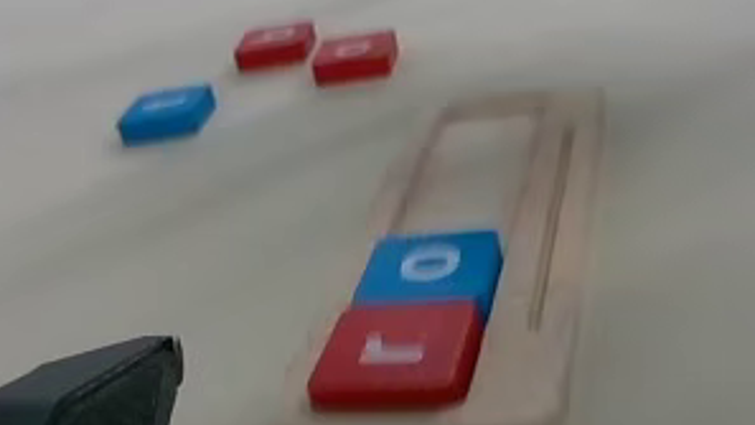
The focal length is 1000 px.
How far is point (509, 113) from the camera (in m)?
0.319
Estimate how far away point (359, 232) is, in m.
0.282
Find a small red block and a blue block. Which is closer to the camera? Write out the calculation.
Small red block: pixel (392, 360), depth: about 20.6 cm
Blue block: pixel (410, 265), depth: about 23.6 cm
Compare the depths: 20.6 < 23.6
Closer to the camera: small red block
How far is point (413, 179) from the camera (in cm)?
28.9
